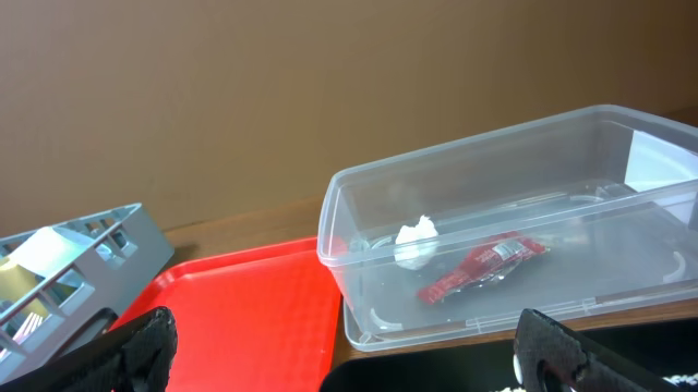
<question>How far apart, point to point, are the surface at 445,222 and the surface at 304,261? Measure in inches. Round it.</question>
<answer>Approx. 7 inches.</answer>
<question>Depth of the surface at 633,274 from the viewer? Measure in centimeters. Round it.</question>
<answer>Approx. 30 centimeters.</answer>
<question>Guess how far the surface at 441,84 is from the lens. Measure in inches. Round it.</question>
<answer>Approx. 22 inches.</answer>
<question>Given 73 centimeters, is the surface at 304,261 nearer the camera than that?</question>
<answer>Yes.</answer>
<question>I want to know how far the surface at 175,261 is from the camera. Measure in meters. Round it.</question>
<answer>Approx. 0.58 meters.</answer>
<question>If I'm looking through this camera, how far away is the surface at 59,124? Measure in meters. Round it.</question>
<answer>Approx. 0.64 meters.</answer>
